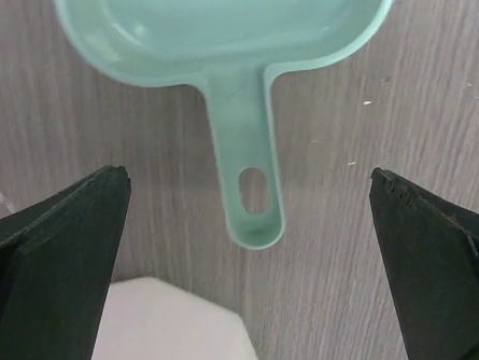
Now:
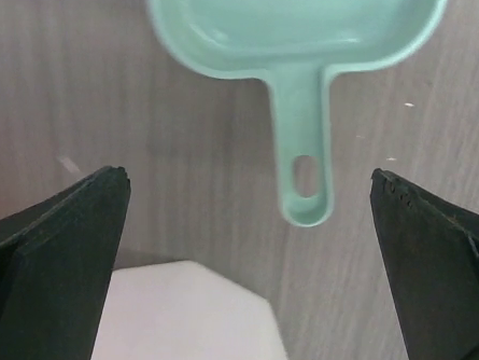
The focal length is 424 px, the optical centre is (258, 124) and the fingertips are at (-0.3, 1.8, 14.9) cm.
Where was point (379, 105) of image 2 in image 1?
[334, 105]
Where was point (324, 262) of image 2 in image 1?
[288, 279]
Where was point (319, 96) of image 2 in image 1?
[262, 100]
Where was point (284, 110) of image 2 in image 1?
[223, 118]
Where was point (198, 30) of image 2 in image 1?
[119, 33]
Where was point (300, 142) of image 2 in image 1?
[245, 153]
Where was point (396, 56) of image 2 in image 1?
[348, 49]
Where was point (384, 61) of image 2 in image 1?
[335, 56]
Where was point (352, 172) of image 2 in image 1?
[310, 181]
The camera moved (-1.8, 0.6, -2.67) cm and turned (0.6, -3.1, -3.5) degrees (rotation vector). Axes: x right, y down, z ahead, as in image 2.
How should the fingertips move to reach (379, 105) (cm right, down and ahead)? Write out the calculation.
In image 1: (334, 105)
Lens distortion: small
Corrected for the turn = (334, 105) rotated by (-0.6, 3.1, 3.5) degrees = (359, 115)
Disparity in x = 359 - 379 = -20 px
Pixels from centre = 359 - 258 = 101 px
Depth = (focal length * move right - pixels from centre * move ahead) / disparity = (424 * (-1.8) - 101 * (-2.67)) / (-20) = (-763.2 - (-269.67)) / (-20) = -493.53 / (-20) = 24.7 cm
Right of the camera = (x - centre x) * depth / focal length = (379 - 258) * 24.7 / 424 = 7.0 cm
Down from the camera = (y - centre y) * depth / focal length = (105 - 124) * 24.7 / 424 = -1.1 cm
Offset = (right, down, depth) - fingertips = (7.0, -1.1, 24.7) - (-0.3, 1.8, 14.9) = (7.3, -2.9, 9.8) cm
Between the fingers? no
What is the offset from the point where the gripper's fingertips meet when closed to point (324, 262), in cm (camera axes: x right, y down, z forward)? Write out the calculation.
In image 1: (288, 279)
Lens distortion: small
Corrected for the turn = (288, 279) rotated by (-0.6, 3.1, 3.5) degrees = (302, 287)
Disparity in y = 287 - 262 = 25 px
Pixels from centre = 287 - 124 = 163 px
Depth = (focal length * move down - pixels from centre * move ahead) / disparity = (424 * 0.6 - 163 * (-2.67)) / 25 = (254.4 - (-435.21)) / 25 = 689.61 / 25 = 27.6 cm
Right of the camera = (x - centre x) * depth / focal length = (324 - 258) * 27.6 / 424 = 4.3 cm
Down from the camera = (y - centre y) * depth / focal length = (262 - 124) * 27.6 / 424 = 9.0 cm
Offset = (right, down, depth) - fingertips = (4.3, 9.0, 27.6) - (-0.3, 1.8, 14.9) = (4.6, 7.2, 12.7) cm
Between the fingers? no
